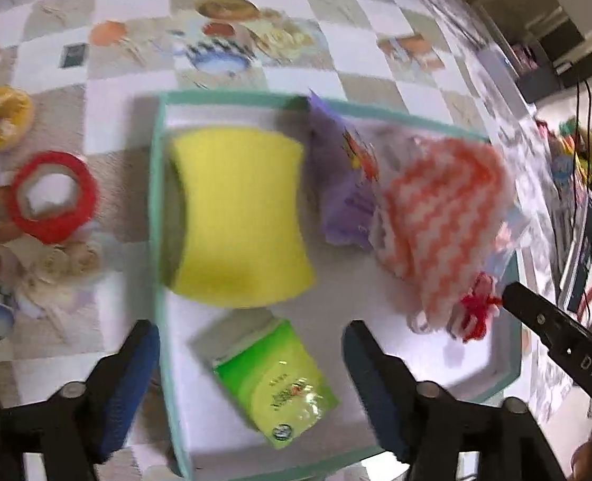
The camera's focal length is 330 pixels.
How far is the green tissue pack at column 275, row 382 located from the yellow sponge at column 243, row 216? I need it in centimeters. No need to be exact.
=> 9
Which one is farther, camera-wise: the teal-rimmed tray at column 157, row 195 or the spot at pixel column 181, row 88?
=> spot at pixel column 181, row 88
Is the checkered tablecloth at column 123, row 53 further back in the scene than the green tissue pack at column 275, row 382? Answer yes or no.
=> yes
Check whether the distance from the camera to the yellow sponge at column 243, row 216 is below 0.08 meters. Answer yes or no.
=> no
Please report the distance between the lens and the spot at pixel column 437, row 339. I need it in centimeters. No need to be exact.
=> 23
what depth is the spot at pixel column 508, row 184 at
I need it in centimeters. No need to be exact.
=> 17
